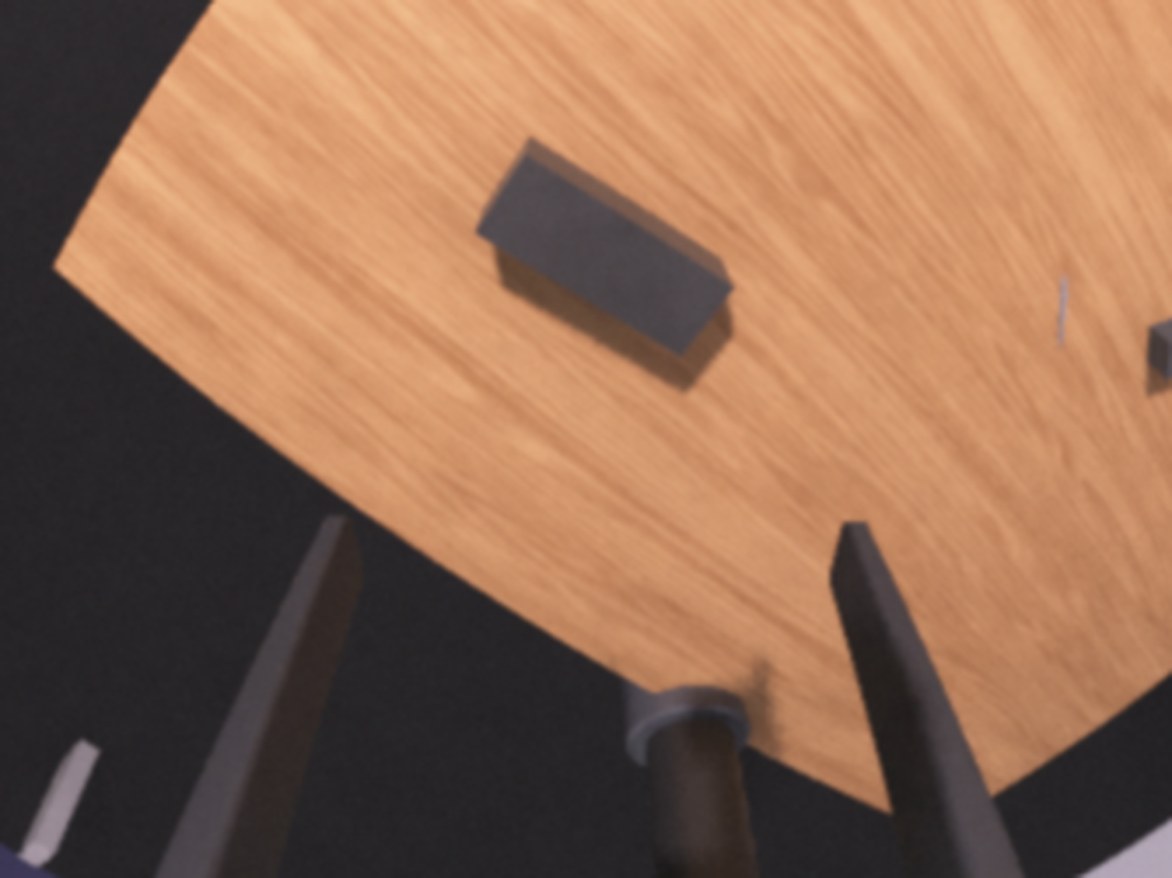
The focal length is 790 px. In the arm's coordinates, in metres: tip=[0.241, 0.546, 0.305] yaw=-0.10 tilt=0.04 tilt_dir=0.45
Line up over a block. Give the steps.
Block: pixel (603, 246)
Where the gripper would land: (577, 158)
Error right in the image: about 0.011 m
Error up in the image: about -0.028 m
Image right, in the arm's axes = (cos(yaw), sin(yaw)) = (cos(-0.10), sin(-0.10)) = (0.995, -0.100)
Image up, in the arm's axes = (-sin(yaw), cos(yaw)) = (0.100, 0.995)
Move = error right * image right + error up * image up = 0.011 * (0.995, -0.100) + (-0.028) * (0.100, 0.995) = (0.008, -0.029) m
New position = tip + move = (0.241, 0.546) + (0.008, -0.029) = (0.249, 0.517) m
Length of the move = sqrt(0.008^2 + (-0.029)^2) = 0.030 m
Lined up before moving (within 0.02 m)? 0.030 >= 0.02, so no
